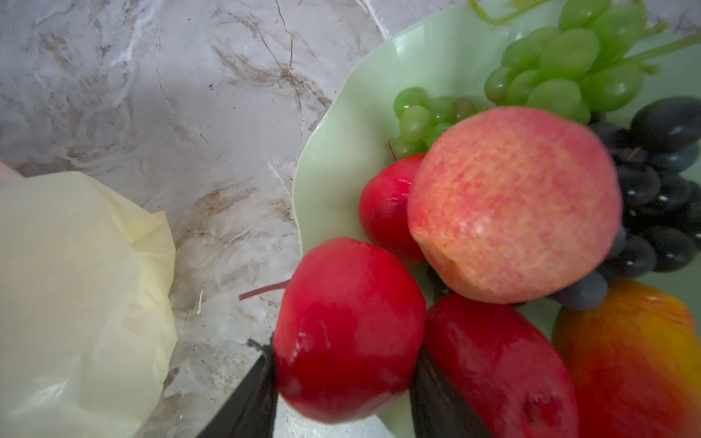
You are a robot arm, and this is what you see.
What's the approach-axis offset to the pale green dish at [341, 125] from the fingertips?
8.3 cm
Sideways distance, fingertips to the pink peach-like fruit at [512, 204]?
right 4.4 cm
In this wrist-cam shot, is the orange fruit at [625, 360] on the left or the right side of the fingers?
right
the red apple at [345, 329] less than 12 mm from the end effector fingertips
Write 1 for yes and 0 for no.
0
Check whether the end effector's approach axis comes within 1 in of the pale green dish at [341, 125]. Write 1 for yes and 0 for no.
0
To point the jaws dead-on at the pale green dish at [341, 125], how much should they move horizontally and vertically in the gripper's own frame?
left 0.3 cm, then up 6.9 cm
